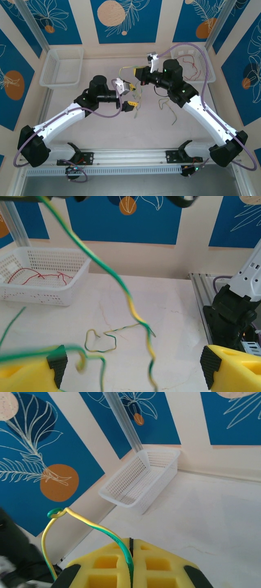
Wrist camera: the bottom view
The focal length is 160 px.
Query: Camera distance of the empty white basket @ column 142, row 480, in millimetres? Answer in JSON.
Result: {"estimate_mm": 828}
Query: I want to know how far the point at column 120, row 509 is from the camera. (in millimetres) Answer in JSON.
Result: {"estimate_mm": 743}
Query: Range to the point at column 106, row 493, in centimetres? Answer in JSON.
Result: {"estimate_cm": 74.7}
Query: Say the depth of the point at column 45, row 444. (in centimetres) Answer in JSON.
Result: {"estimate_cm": 60.9}
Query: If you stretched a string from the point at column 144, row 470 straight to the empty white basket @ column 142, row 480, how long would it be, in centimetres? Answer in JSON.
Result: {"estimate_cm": 6.6}
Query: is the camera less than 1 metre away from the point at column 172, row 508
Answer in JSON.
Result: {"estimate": true}
